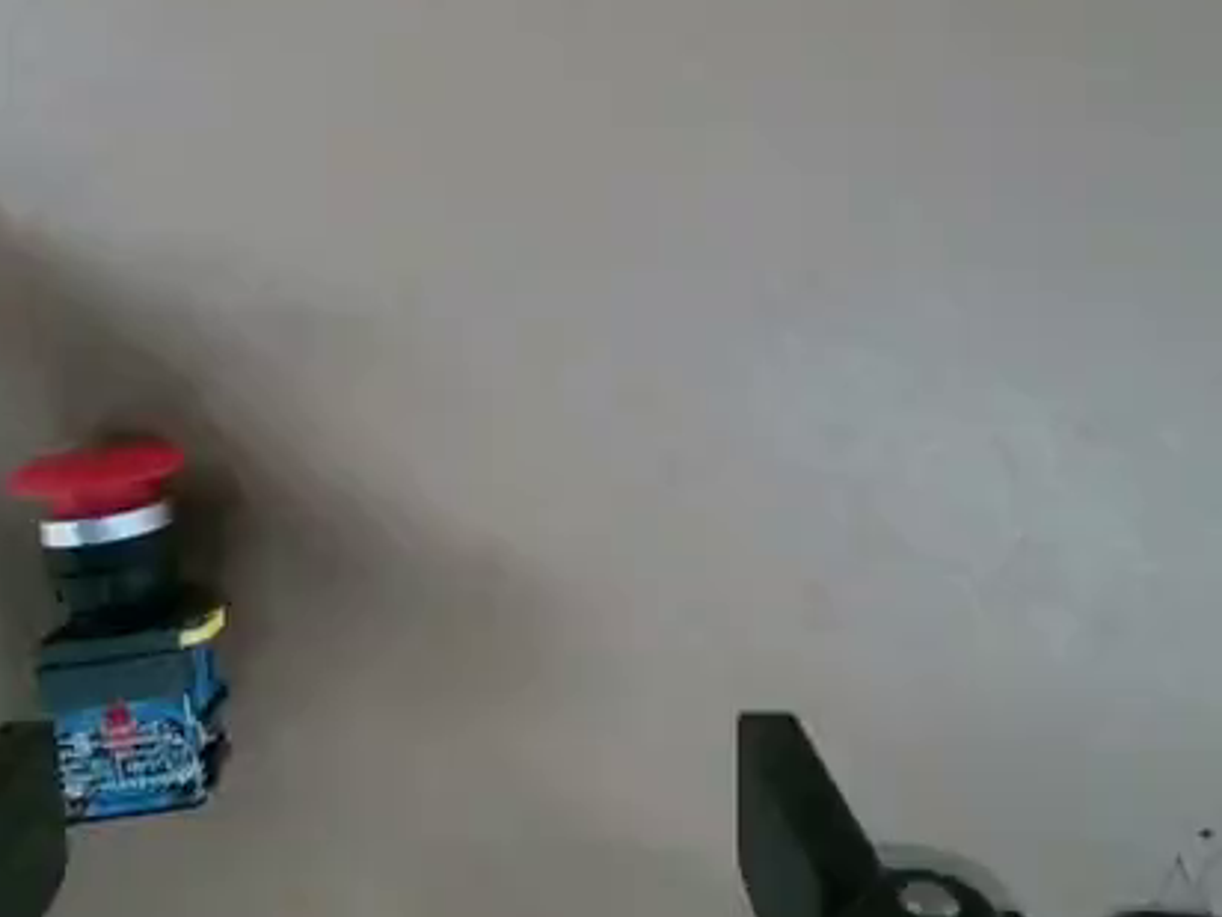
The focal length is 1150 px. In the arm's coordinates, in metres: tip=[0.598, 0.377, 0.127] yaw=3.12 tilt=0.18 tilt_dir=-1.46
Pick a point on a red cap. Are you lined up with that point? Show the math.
Red cap: at (117, 479)
Going straight down, the gripper lands at: (450, 588)
Offset right in the image: about -0.072 m
Offset up in the image: about 0.027 m
Image right, in the arm's axes = (cos(yaw), sin(yaw)) = (cos(3.12), sin(3.12)) = (-1.000, 0.022)
Image up, in the arm's axes = (-sin(yaw), cos(yaw)) = (-0.022, -1.000)
Move = offset right * image right + offset up * image up = -0.072 * (-1.000, 0.022) + 0.027 * (-0.022, -1.000) = (0.071, -0.029) m
Target = tip + move = (0.598, 0.377) + (0.071, -0.029) = (0.669, 0.348) m
Distance to move = sqrt(0.071^2 + (-0.029)^2) = 0.077 m
Lined up (within 0.02 m)? 0.077 >= 0.02, so no
